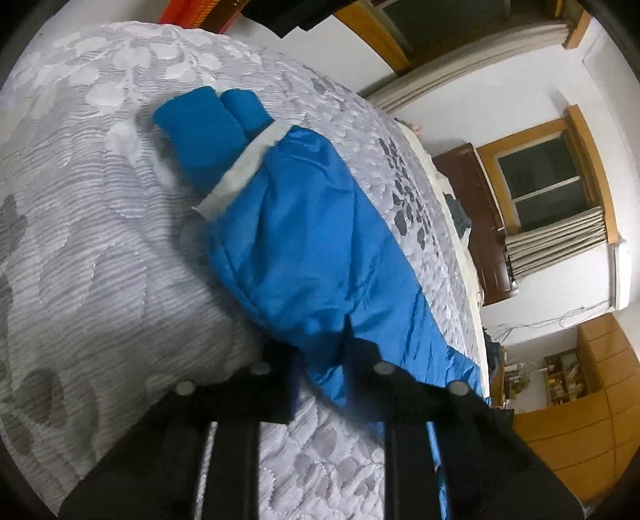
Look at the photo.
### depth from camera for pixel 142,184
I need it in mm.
Roughly 89 mm from the viewpoint.

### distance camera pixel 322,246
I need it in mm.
That's 108 mm.

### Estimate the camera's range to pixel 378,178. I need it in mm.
Pixel 378,178 sits about 306 mm away.

